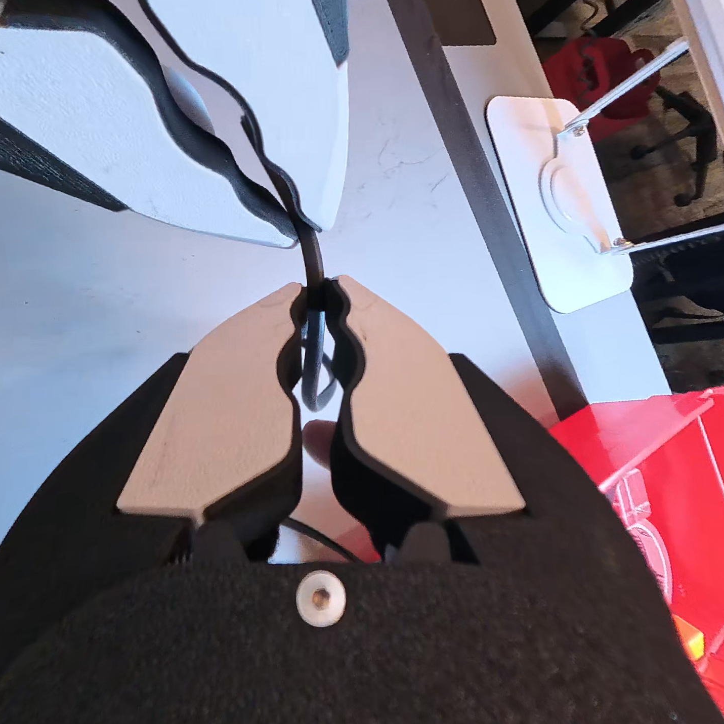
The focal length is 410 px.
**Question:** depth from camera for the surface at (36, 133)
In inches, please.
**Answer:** It's about 2.8 inches away.

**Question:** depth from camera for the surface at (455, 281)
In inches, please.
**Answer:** It's about 13.7 inches away.

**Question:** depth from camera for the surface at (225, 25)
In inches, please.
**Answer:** It's about 2.6 inches away.

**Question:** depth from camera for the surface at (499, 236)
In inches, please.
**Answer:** It's about 15.0 inches away.

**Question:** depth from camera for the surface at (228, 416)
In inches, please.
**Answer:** It's about 3.1 inches away.

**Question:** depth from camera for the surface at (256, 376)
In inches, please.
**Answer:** It's about 3.4 inches away.

